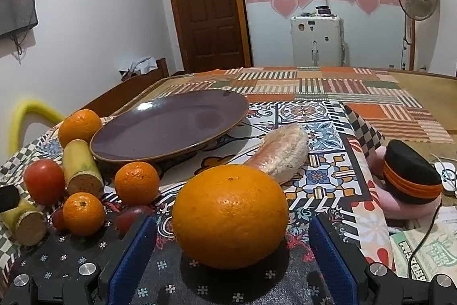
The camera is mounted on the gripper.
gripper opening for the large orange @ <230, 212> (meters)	0.06
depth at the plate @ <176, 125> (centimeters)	30
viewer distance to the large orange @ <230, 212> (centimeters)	11
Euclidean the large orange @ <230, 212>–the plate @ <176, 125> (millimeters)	213
